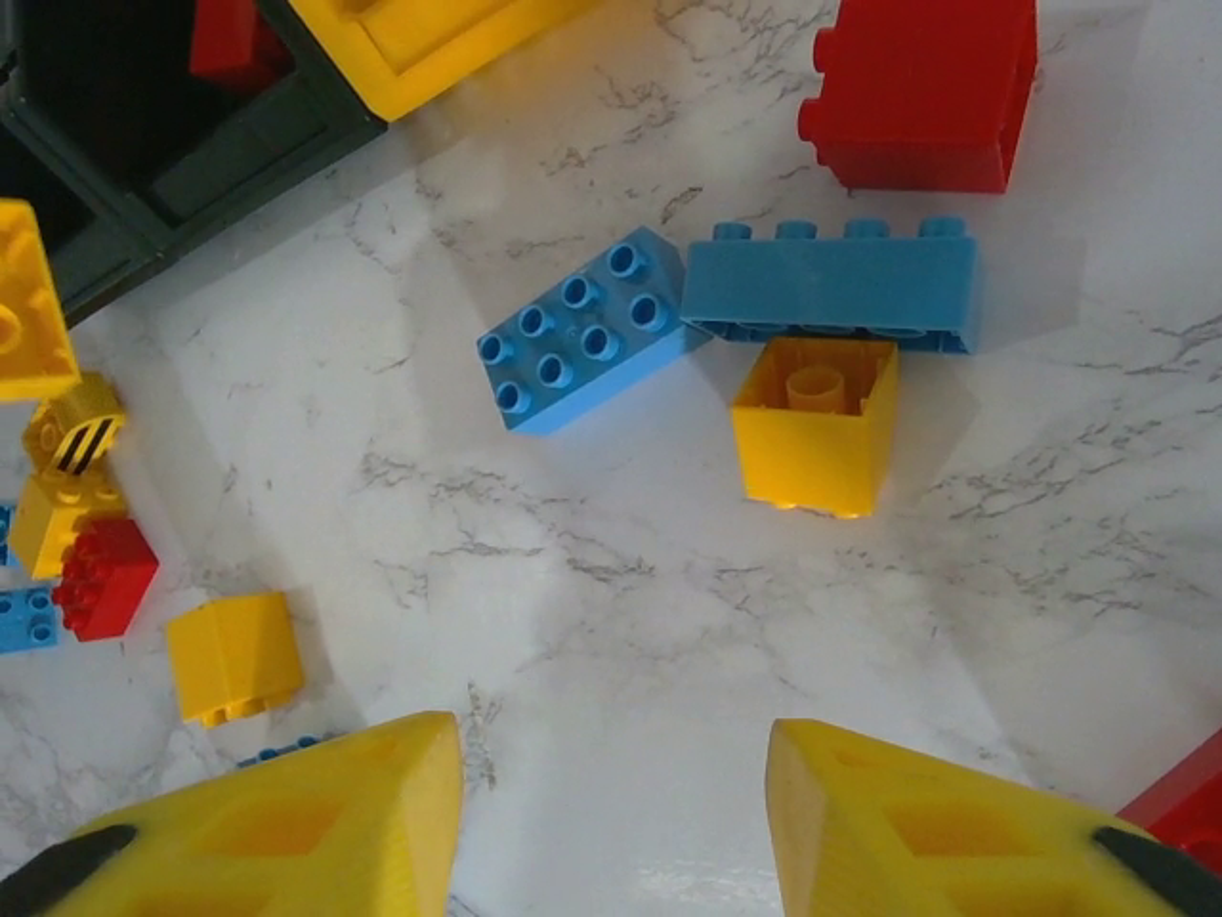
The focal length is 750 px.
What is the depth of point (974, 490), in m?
0.176
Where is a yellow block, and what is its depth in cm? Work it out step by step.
Location: (812, 411)
Opposite edges: (809, 507), (818, 339)
Span in the image = √((818 - 809)² + (507 - 339)²) = 168 px
True span ≈ 4.1 cm
Depth = focal length · true span / span in the image = 750 · 4.1 / 168 = 18.3 cm
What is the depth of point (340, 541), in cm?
28.4
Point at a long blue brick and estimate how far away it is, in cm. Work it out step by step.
Location: (795, 285)
Opposite edges: (686, 285), (974, 285)
Span in the image = 974 - 686 = 288 px
True span ≈ 6.3 cm
Depth = focal length · true span / span in the image = 750 · 6.3 / 288 = 16.4 cm
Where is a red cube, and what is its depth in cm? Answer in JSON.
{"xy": [919, 109], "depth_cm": 15.5}
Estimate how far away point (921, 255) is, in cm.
15.4
